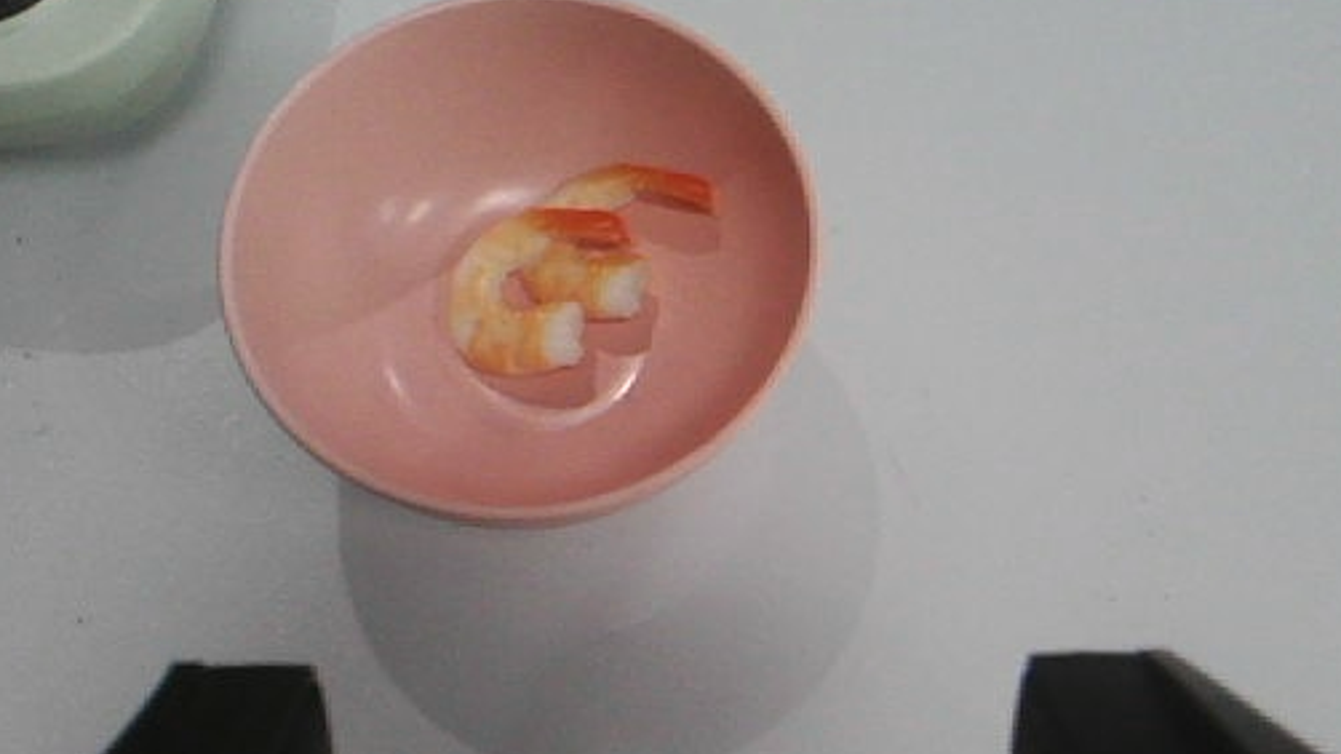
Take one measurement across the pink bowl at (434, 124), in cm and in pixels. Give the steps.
Physical span ≈ 13.2 cm
Opposite edges: (253, 148), (786, 361)
Apparent span = sqrt((786 - 253)^2 + (361 - 148)^2) = 574 px
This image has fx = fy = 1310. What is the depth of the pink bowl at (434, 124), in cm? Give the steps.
Depth = focal length * physical span / apparent span = 1310 * 13.2 / 574 = 30.1 cm
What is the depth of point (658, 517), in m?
0.331
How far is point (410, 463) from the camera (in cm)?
30.9
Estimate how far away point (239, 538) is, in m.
0.329
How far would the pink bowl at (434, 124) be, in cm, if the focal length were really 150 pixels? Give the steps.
Depth = focal length * physical span / apparent span = 150 * 13.2 / 574 = 3.4 cm
